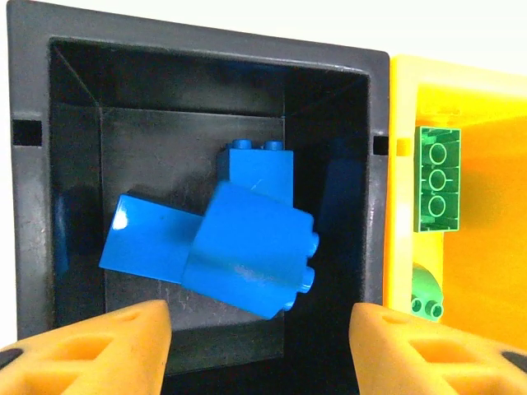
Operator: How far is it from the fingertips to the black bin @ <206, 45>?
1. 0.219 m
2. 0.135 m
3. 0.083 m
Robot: 3.
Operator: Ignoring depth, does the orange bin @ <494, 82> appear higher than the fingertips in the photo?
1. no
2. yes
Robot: 2.
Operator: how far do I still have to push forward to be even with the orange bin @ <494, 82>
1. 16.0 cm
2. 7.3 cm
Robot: 2.
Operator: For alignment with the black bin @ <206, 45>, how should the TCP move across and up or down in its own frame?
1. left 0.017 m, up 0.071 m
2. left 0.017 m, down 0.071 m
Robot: 1.
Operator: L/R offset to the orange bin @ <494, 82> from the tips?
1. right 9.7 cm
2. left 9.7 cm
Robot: 1.
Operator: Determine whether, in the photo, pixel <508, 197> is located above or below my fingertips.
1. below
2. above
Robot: 2.
